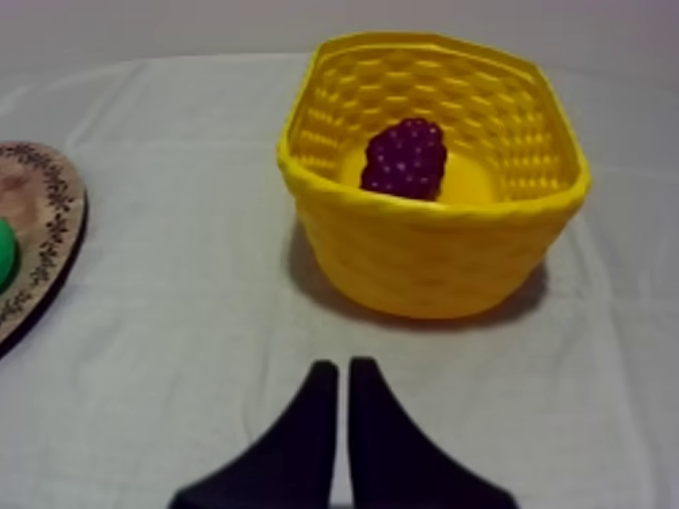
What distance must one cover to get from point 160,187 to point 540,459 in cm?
35.5

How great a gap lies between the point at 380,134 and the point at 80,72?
43.1cm

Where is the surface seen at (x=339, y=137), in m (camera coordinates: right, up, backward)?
(0.000, 0.094, -0.419)

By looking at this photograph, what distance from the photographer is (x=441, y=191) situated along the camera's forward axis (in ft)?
1.339

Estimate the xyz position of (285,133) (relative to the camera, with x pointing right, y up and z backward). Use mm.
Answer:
(-29, 65, -278)

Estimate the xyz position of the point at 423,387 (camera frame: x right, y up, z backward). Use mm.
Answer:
(48, -76, -292)

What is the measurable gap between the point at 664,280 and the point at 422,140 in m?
0.216

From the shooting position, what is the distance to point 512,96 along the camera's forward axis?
386mm

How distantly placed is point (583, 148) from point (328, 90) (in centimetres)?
25.8

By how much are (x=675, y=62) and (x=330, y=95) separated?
503 millimetres

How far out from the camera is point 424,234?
0.258 meters

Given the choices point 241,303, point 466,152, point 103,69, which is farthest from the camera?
point 103,69

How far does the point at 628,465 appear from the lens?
0.802 feet

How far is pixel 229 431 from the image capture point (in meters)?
0.274

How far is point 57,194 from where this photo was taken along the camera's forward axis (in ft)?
1.326

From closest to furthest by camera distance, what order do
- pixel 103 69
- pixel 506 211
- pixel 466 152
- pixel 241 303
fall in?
pixel 506 211 → pixel 241 303 → pixel 466 152 → pixel 103 69

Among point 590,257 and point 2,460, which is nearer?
point 2,460

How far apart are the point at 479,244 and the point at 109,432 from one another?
0.760 ft

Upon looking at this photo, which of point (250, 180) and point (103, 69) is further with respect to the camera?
point (103, 69)

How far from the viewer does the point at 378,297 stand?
0.309m

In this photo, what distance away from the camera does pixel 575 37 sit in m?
0.564

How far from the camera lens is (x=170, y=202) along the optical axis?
1.361ft

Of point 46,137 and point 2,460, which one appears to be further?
point 46,137
